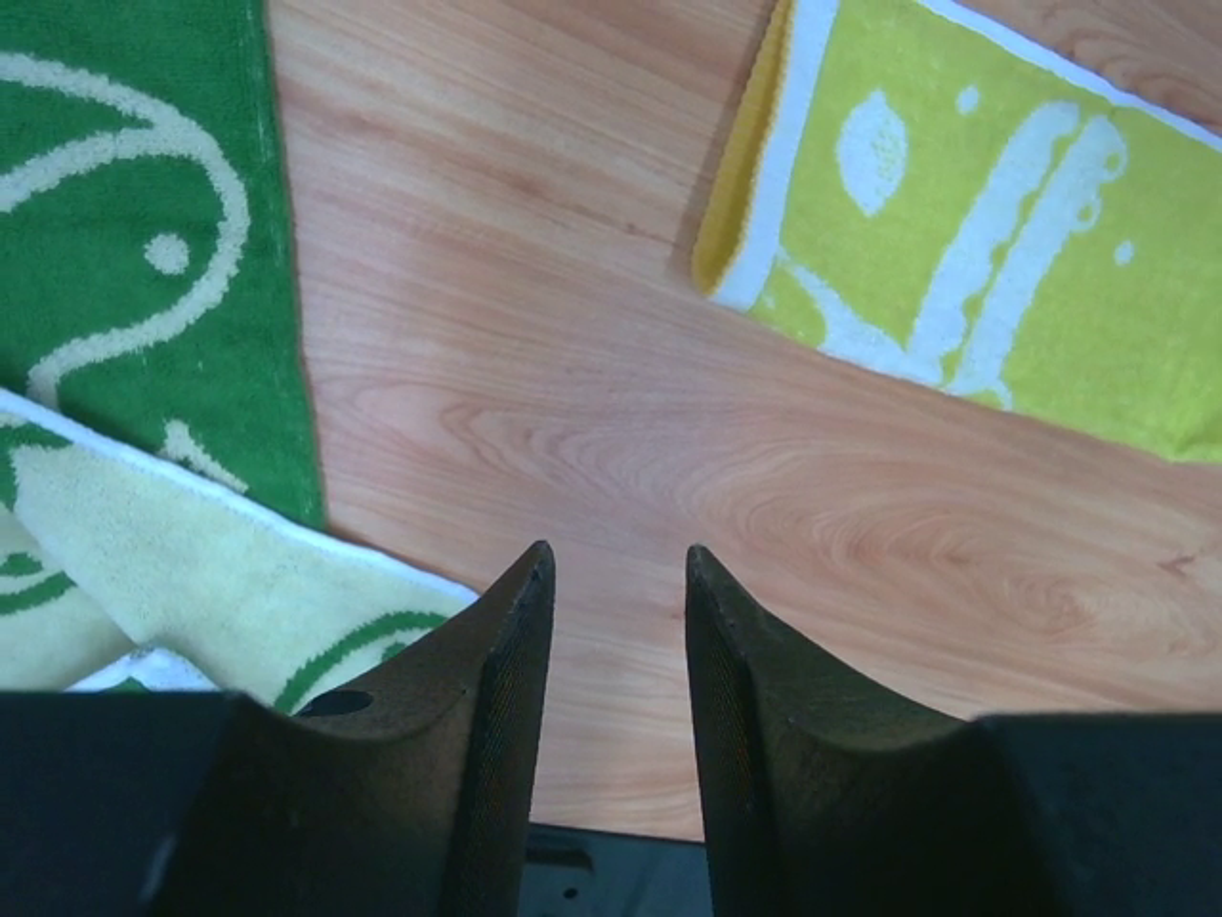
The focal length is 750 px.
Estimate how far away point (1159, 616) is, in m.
0.39
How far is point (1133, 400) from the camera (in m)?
0.33
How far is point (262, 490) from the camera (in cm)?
24.7
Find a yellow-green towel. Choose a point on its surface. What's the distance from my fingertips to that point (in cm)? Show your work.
Where the fingertips would meet: at (618, 566), depth: about 14.9 cm
Yellow-green towel: at (944, 209), depth: about 27.7 cm
Ahead = object depth - fingertip depth = 27.7 - 14.9 = 12.8 cm
Right of the fingertips: about 12.1 cm
Down from the fingertips: about -11.6 cm
Total distance = sqrt(ahead^2 + right^2 + down^2) = sqrt(12.8^2 + 12.1^2 + (-11.6)^2) = 21.1 cm
